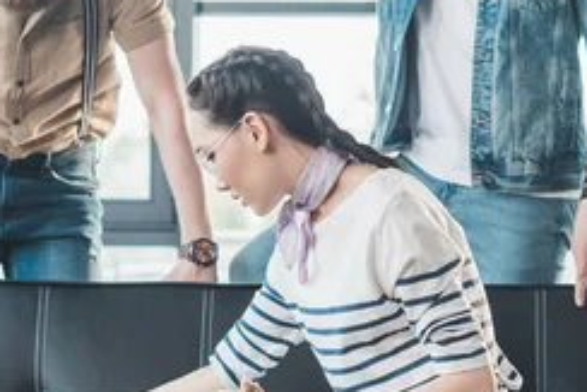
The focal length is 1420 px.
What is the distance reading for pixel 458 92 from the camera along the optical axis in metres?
2.45

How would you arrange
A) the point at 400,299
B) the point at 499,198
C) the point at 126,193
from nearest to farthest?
the point at 400,299 < the point at 499,198 < the point at 126,193

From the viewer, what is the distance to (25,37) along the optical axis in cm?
257

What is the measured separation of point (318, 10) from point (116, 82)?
1.42 m

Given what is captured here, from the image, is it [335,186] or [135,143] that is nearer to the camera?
[335,186]

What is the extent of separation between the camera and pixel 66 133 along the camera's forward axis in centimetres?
263

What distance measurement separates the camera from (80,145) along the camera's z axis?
2658 millimetres

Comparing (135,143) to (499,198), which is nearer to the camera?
(499,198)

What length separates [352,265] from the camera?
1.84 metres

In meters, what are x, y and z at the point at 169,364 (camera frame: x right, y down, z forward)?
(-0.21, 0.28, 2.42)

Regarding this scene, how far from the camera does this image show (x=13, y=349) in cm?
244

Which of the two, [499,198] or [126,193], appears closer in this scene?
[499,198]

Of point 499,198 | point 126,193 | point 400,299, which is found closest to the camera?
point 400,299

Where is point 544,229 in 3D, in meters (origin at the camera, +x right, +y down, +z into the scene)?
(0.44, 0.06, 2.44)

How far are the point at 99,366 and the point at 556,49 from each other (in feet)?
3.13

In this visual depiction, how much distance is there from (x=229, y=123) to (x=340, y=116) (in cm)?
218

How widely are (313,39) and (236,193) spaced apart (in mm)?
2148

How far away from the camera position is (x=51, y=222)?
2633 millimetres

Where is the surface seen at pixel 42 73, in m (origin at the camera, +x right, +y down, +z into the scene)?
(-0.46, -0.22, 2.59)

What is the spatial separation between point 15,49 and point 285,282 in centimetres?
84

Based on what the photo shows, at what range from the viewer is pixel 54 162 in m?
2.61

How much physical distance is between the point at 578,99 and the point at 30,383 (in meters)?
1.06

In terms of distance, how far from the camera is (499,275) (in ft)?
8.03
